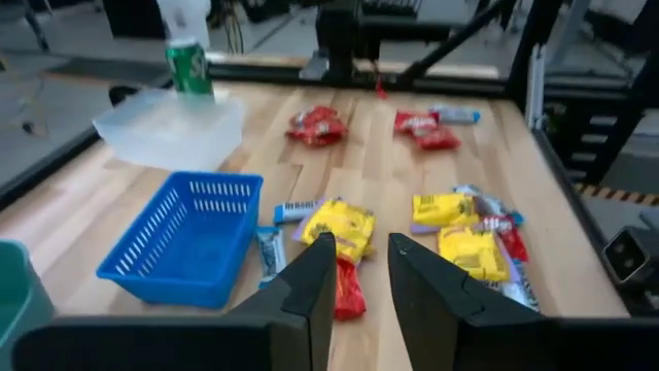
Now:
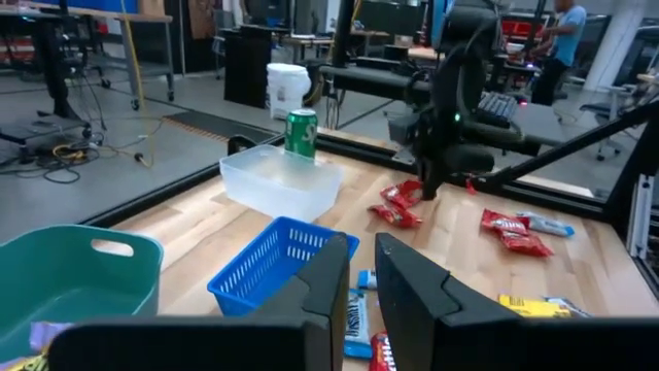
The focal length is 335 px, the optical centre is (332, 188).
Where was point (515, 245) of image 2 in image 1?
[426, 143]
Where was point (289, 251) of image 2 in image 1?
[197, 205]
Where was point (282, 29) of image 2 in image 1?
out of view
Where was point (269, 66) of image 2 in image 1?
out of view
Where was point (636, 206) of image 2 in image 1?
[532, 78]
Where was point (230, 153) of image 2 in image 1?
[112, 108]
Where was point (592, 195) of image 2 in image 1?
[496, 74]
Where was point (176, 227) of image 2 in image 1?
[63, 209]
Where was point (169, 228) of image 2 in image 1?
[54, 212]
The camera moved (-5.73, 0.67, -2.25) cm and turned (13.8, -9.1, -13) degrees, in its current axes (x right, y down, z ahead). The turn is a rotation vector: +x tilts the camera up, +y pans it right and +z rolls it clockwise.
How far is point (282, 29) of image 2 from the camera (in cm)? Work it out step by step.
In image 1: out of view, so can't triangulate
Depth ≈ 432.8 cm
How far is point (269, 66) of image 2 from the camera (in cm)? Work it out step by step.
In image 1: out of view, so can't triangulate
Depth ≈ 389.5 cm
